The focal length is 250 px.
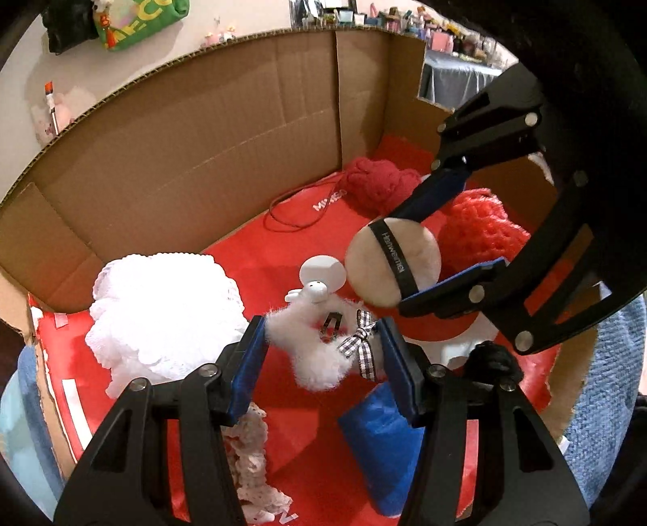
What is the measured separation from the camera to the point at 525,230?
0.157 m

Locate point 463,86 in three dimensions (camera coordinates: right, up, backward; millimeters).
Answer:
(537, 648, -658)

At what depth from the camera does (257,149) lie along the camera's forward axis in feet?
0.515

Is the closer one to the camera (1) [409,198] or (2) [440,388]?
(2) [440,388]

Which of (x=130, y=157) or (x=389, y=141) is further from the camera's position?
(x=389, y=141)

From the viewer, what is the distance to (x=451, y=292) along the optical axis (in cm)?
9.5

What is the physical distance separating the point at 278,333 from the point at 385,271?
0.063 metres

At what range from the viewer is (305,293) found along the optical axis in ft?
0.399

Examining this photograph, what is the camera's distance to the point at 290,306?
0.383ft

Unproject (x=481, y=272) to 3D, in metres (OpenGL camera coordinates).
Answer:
(0.062, -0.006, -0.083)

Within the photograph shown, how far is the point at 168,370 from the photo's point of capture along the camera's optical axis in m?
0.085

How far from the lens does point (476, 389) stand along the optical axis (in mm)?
63

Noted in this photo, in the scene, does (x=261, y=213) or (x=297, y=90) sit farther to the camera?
(x=261, y=213)

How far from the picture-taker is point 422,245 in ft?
0.427

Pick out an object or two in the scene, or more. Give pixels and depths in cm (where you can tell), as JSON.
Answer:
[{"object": "fluffy white alpaca toy", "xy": [316, 348], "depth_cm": 9.6}, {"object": "white mesh pouf", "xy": [162, 312]}, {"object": "cardboard box", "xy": [202, 134], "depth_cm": 12.3}, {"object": "blue cloth", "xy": [384, 441], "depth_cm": 9.3}]

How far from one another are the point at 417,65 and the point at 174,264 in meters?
0.234

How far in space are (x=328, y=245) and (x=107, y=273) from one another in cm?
14.8

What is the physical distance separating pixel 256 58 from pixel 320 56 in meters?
0.048
